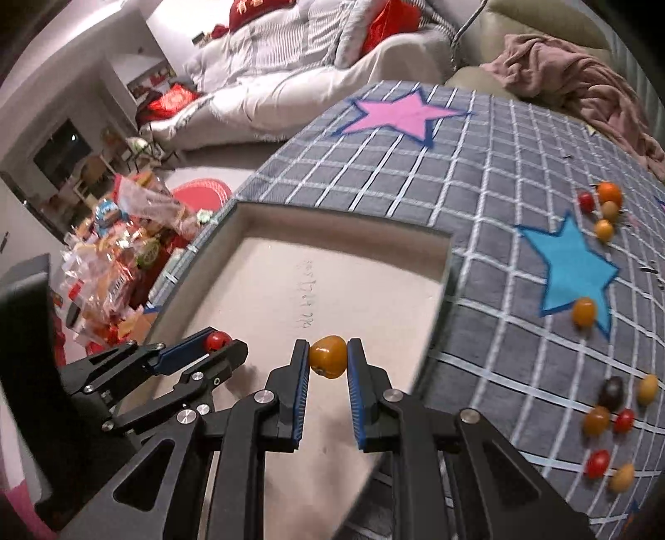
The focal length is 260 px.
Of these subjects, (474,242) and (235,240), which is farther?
(235,240)

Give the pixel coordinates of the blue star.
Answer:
(573,266)

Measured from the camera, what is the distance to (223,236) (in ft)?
0.782

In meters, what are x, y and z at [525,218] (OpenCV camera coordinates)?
(0.186, -0.061, 0.179)

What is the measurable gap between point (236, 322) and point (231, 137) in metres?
1.622

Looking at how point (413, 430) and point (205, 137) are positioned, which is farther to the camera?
point (205, 137)

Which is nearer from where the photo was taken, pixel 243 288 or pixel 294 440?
pixel 294 440

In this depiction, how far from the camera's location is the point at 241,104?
3.587ft

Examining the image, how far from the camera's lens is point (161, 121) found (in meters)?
1.650

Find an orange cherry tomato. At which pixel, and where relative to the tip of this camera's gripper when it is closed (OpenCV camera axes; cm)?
(328, 361), offset (0.0, 0.1, -1.1)

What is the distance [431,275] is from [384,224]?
0.168 ft

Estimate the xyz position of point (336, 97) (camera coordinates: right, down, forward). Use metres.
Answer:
(0.039, -0.724, 0.803)

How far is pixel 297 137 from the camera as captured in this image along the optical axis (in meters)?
0.348

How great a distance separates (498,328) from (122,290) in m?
0.673

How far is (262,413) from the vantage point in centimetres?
7.2

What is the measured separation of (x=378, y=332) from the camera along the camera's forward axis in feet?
0.553

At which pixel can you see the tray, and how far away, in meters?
(333, 216), 0.198 meters

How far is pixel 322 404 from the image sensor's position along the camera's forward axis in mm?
153

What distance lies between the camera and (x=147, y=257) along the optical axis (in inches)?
19.78

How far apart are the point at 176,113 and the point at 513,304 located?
102.21 inches
